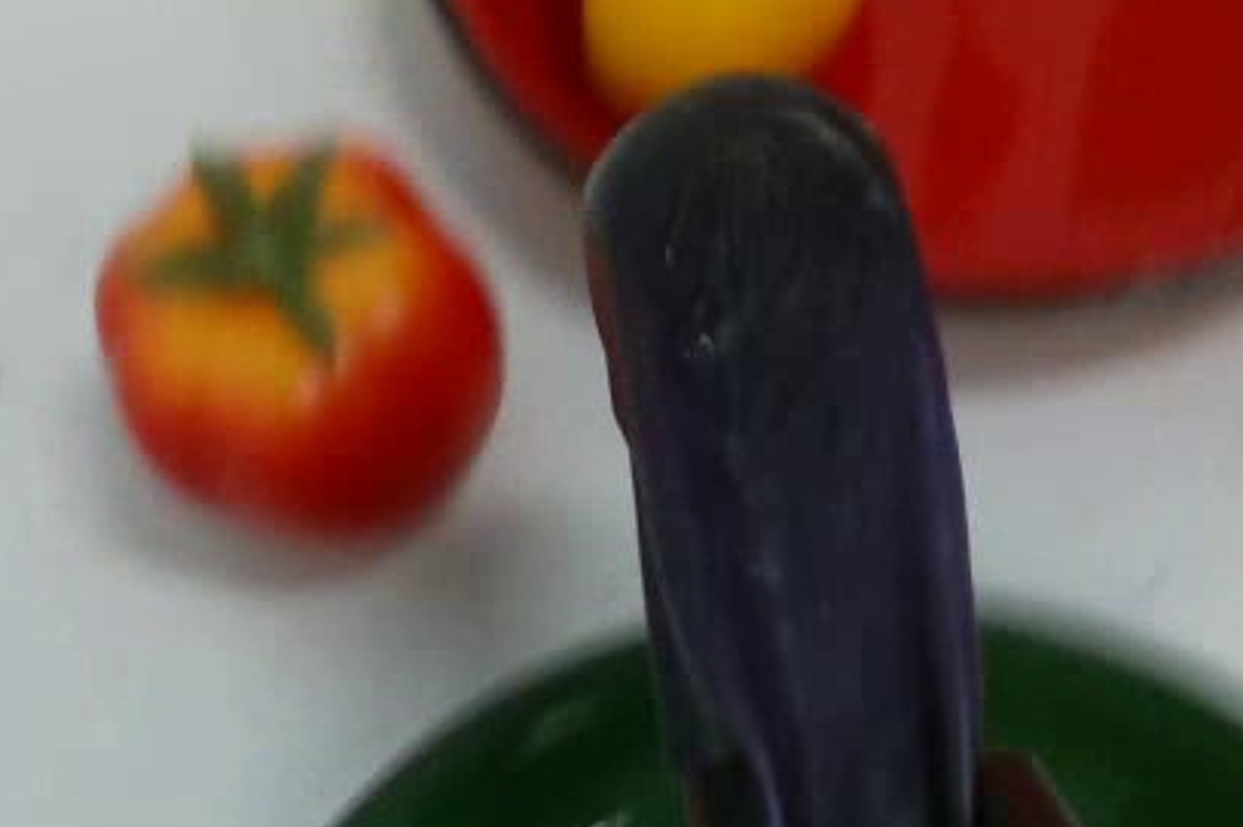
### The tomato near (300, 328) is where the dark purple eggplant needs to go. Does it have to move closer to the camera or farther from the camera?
farther

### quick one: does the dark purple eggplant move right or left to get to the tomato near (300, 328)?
left

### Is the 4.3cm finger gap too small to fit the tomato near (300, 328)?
yes

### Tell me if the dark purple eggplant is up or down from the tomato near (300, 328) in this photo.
down

